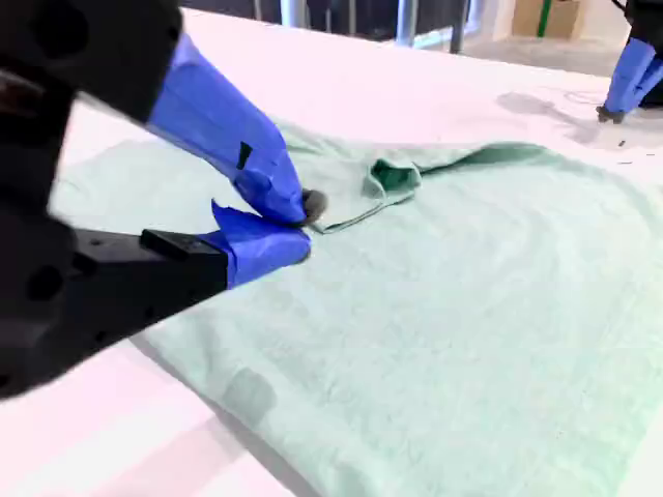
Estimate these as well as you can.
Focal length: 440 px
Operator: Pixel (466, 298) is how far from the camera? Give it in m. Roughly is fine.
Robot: It's 0.14 m away.
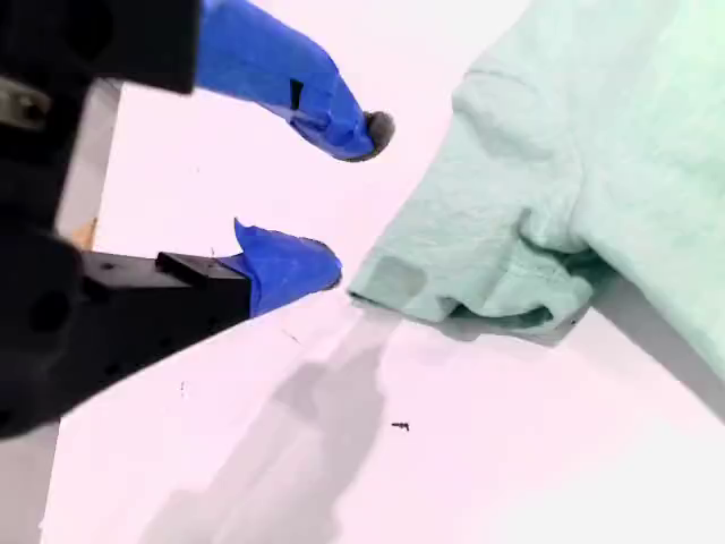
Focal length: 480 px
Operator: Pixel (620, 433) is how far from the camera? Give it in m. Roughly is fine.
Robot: It's 0.12 m away.
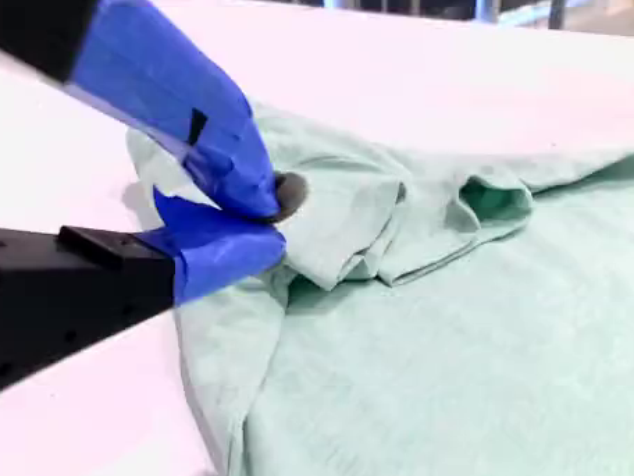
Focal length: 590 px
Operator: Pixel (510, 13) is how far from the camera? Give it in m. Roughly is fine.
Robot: It's 2.75 m away.
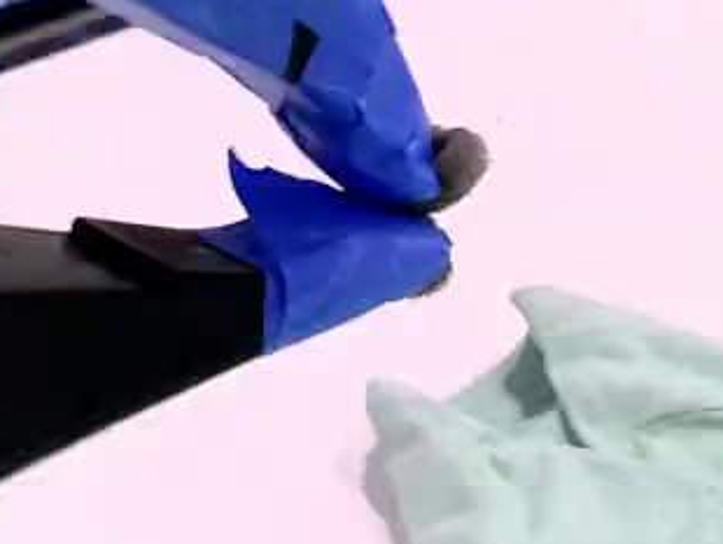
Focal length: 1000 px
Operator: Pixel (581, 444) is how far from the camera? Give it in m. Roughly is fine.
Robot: It's 0.20 m away.
